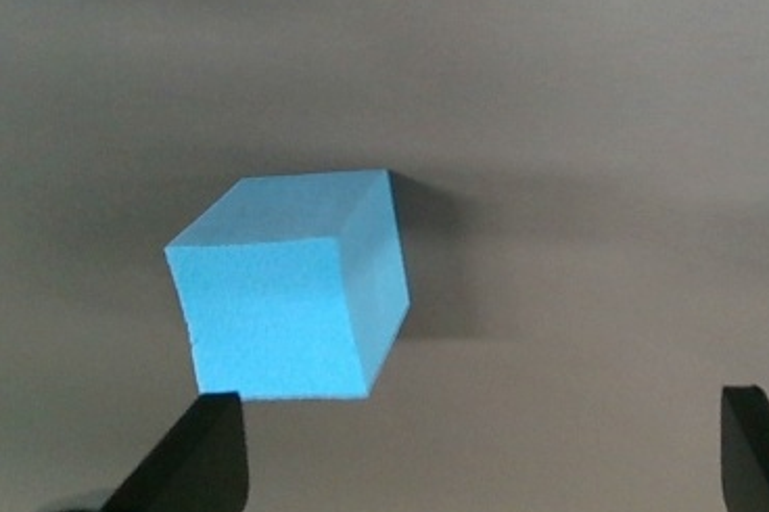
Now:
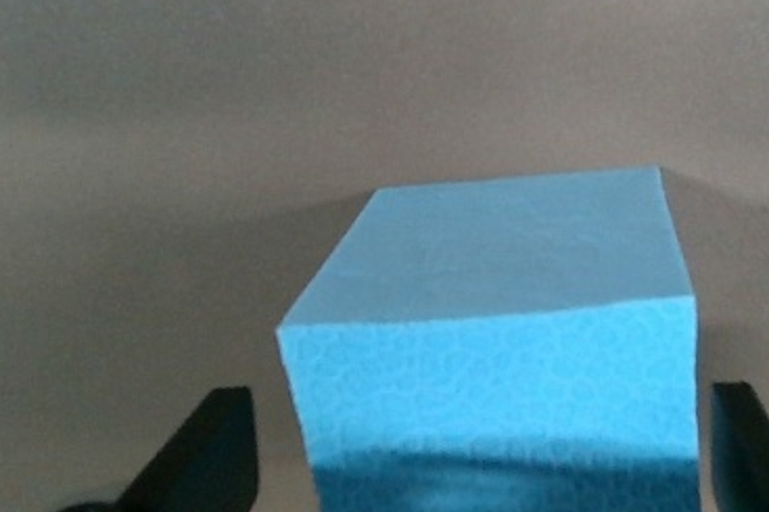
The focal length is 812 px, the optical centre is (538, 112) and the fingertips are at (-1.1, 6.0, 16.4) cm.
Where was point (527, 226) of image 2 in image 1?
[305, 199]
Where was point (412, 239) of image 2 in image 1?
[250, 204]
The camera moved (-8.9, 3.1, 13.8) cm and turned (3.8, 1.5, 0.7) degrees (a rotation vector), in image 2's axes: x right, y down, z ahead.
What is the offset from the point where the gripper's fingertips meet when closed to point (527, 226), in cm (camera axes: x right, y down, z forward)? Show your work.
In image 1: (305, 199)
Lens distortion: small
Without the rotation = (305, 199) rotated by (-3.8, -1.5, -0.7) degrees = (281, 258)
Parallax in x = 281 - 527 = -246 px
Pixels from centre = 281 - 538 = -257 px
Depth = (focal length * move right - pixels from centre * move ahead) / parallax = (812 * (-8.9) - (-257) * 13.8) / (-246) = (-7226.8 - (-3546.6)) / (-246) = -3680.2 / (-246) = 15.0 cm
Right of the camera = (x - centre x) * depth / focal length = (527 - 538) * 15.0 / 812 = -0.2 cm
Down from the camera = (y - centre y) * depth / focal length = (226 - 112) * 15.0 / 812 = 2.1 cm
Offset = (right, down, depth) - fingertips = (-0.2, 2.1, 15.0) - (-1.1, 6.0, 16.4) = (0.9, -3.9, -1.4) cm
Is that point where the fingertips would close? no
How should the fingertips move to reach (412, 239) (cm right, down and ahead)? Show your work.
In image 1: (250, 204)
Lens distortion: small
Without the rotation = (250, 204) rotated by (-3.8, -1.5, -0.7) degrees = (224, 264)
Parallax in x = 224 - 412 = -188 px
Pixels from centre = 224 - 538 = -314 px
Depth = (focal length * move right - pixels from centre * move ahead) / parallax = (812 * (-8.9) - (-314) * 13.8) / (-188) = (-7226.8 - (-4333.2)) / (-188) = -2893.6 / (-188) = 15.4 cm
Right of the camera = (x - centre x) * depth / focal length = (412 - 538) * 15.4 / 812 = -2.4 cm
Down from the camera = (y - centre y) * depth / focal length = (239 - 112) * 15.4 / 812 = 2.4 cm
Offset = (right, down, depth) - fingertips = (-2.4, 2.4, 15.4) - (-1.1, 6.0, 16.4) = (-1.3, -3.6, -1.0) cm
Is that point where the fingertips would close? no
